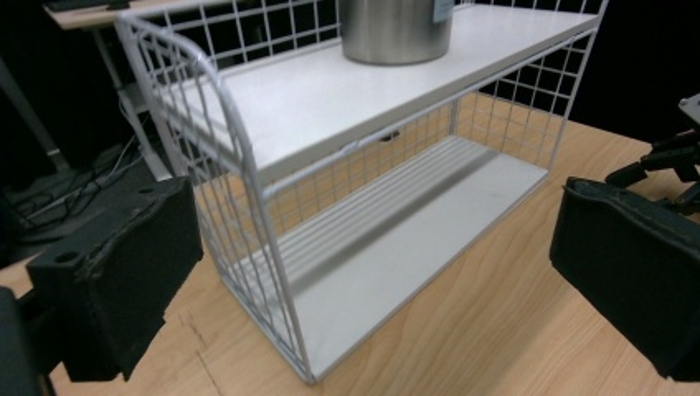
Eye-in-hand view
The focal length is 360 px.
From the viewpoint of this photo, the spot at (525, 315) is 320 mm away.
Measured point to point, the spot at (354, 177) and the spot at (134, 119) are 1691 mm apart.
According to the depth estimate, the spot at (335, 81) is 247 mm from the camera.
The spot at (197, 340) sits 321 mm from the camera.
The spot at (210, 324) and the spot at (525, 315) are 289 mm apart.
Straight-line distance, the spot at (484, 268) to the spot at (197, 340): 284 mm.
